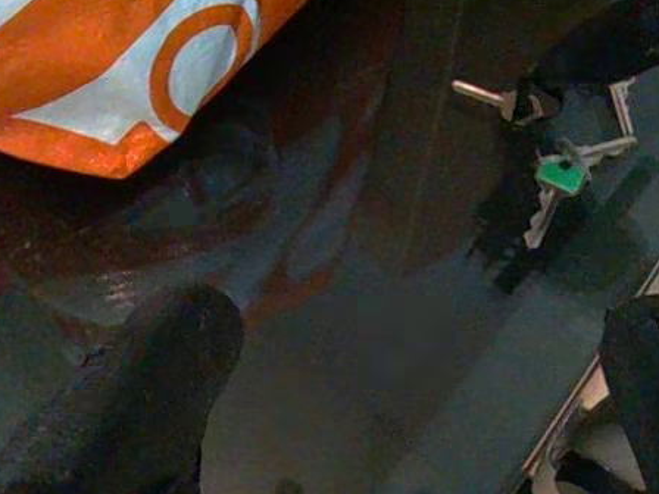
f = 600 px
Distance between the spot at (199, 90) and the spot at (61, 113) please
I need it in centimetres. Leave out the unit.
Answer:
5.4
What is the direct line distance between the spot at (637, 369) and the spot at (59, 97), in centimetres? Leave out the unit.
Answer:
20.6
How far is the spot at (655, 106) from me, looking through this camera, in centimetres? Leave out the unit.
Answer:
28.8
